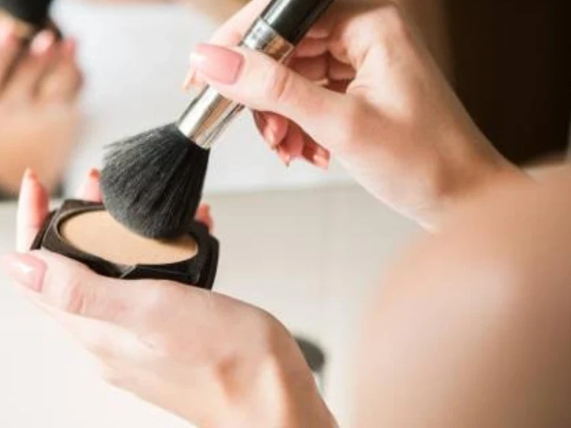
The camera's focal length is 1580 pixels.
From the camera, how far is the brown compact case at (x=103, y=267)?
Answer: Approx. 23.7in.
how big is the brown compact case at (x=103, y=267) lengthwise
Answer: Approx. 2.8in.
